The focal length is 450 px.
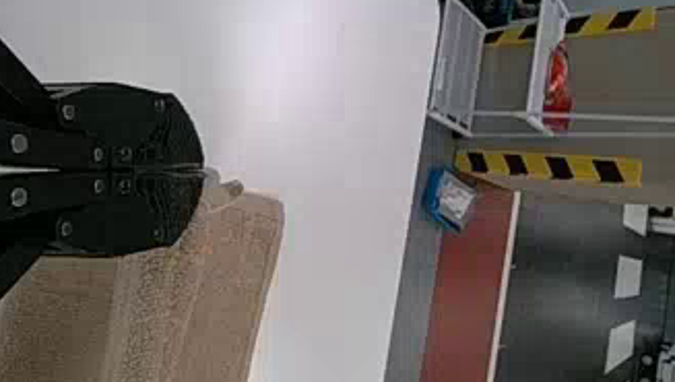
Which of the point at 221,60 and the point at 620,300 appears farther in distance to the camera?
the point at 620,300

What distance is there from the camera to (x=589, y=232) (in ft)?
14.176

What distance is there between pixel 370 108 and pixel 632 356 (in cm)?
823.9

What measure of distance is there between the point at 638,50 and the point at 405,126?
1.723 meters

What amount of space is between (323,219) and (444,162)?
1799 millimetres

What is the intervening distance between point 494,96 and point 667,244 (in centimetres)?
908.5

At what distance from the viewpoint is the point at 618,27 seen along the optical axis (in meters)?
1.756

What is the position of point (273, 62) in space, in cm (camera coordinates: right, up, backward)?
(-5.1, 10.2, -35.2)

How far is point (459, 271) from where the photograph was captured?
2.391 meters

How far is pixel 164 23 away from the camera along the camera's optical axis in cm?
28.9

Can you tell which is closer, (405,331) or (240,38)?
(240,38)

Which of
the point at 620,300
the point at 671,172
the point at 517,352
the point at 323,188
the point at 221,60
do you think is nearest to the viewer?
the point at 221,60

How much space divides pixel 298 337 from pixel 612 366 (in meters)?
6.760

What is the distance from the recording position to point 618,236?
5360 millimetres

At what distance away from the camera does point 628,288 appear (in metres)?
6.128

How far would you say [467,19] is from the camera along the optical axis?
6.578 feet

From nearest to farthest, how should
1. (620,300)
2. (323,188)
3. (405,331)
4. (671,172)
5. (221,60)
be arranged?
(221,60) → (323,188) → (671,172) → (405,331) → (620,300)

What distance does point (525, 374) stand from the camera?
130.63 inches

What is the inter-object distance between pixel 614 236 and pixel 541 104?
437.2 cm

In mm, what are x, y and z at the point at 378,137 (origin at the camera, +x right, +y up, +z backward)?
(42, 55, -452)

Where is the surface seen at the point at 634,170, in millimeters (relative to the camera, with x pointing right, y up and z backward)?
(1138, 79, -1659)

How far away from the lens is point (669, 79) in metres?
1.612

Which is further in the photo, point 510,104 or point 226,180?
point 510,104
